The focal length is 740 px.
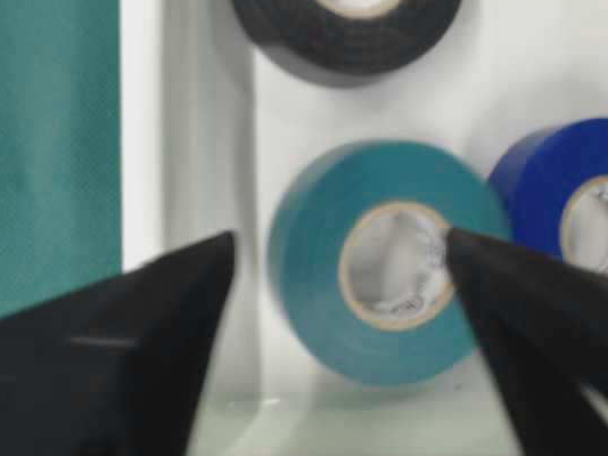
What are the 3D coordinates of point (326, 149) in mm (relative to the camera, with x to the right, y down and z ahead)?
(7, -25, 234)

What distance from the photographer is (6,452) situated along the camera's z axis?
7.9cm

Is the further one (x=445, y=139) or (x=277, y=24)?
(x=445, y=139)

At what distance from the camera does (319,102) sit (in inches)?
9.21

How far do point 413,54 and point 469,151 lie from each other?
0.043 meters

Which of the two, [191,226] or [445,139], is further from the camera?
[445,139]

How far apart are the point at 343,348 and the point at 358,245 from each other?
37 millimetres

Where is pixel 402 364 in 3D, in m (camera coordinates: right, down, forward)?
(0.029, 0.040, 0.218)

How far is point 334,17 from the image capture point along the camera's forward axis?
0.701 feet

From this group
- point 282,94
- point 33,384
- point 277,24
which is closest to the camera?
point 33,384

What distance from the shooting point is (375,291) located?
0.779 feet

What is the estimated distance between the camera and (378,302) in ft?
0.778

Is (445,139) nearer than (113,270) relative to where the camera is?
No

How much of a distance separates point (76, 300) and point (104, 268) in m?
0.116

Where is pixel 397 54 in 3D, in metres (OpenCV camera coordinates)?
(0.028, -0.052, 0.219)

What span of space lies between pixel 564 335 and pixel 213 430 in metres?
0.145

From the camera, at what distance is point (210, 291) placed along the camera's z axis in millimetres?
127

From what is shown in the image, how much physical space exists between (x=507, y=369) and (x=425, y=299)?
104 mm

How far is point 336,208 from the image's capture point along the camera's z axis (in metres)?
0.214

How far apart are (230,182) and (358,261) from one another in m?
0.048

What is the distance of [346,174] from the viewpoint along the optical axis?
0.215 m

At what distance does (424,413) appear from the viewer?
24.0 centimetres

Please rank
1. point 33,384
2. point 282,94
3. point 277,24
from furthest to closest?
1. point 282,94
2. point 277,24
3. point 33,384
